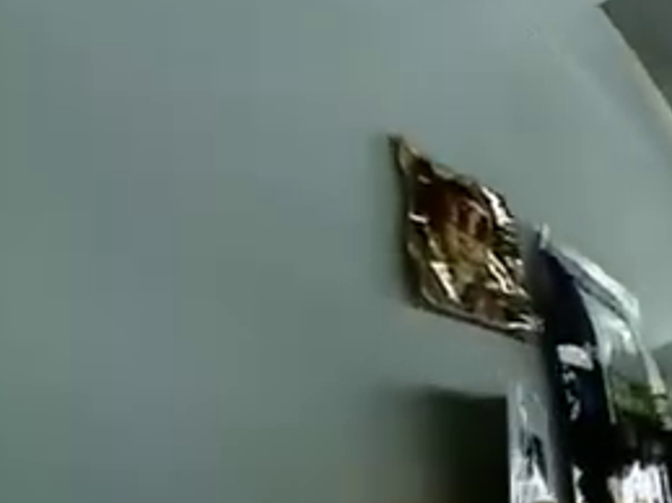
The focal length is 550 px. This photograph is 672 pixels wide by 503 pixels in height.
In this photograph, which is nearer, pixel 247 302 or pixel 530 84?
pixel 247 302

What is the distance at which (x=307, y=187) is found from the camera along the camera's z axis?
0.480ft

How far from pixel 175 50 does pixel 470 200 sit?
120 mm

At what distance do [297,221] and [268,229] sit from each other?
10 mm

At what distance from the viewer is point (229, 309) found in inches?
4.50

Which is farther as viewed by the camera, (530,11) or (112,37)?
(530,11)

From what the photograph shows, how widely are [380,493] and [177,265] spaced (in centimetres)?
6.6

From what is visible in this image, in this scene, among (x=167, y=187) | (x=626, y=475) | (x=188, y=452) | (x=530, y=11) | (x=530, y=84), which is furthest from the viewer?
(x=530, y=11)

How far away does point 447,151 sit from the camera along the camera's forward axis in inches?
8.20

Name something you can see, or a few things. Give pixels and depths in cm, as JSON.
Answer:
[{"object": "gold packet", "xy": [463, 237], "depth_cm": 18.5}]

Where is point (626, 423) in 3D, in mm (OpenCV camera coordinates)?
(118, 74, 198)

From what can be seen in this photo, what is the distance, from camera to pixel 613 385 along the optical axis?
0.207m

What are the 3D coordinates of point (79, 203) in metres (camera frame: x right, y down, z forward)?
(-0.052, -0.009, 0.101)

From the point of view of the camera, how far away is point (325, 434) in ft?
0.376

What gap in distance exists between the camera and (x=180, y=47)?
5.32 inches

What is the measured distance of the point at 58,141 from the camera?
10.2 centimetres

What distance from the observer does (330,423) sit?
117 mm

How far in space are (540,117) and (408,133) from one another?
0.154 meters
